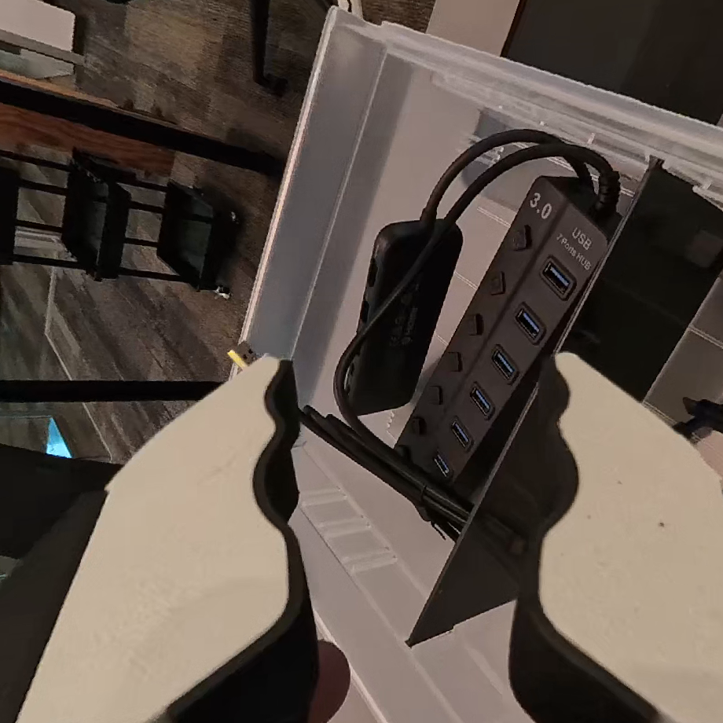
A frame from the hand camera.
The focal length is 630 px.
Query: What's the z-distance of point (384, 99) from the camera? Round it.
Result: 28 cm.
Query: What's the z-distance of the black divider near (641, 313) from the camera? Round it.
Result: 21 cm.
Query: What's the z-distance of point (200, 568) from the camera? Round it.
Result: 8 cm.
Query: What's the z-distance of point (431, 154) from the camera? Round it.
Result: 36 cm.
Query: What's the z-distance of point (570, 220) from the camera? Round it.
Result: 23 cm.
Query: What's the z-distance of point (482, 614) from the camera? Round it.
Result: 27 cm.
